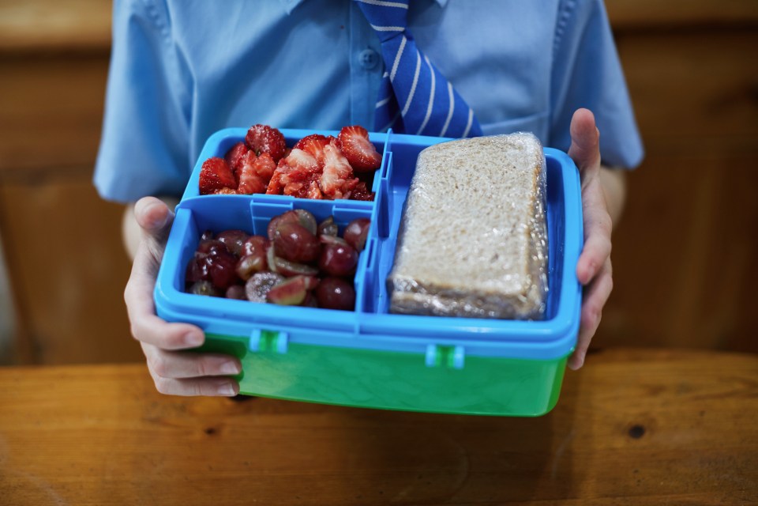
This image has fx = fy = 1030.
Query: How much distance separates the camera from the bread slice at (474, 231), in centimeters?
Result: 55.1
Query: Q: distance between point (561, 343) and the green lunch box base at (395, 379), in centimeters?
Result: 9.1
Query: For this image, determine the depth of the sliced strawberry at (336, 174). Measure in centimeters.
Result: 58.6
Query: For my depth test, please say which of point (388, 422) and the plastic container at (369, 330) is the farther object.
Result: point (388, 422)
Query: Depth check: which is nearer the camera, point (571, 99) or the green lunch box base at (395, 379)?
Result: green lunch box base at (395, 379)
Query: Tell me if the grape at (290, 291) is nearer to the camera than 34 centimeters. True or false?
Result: false
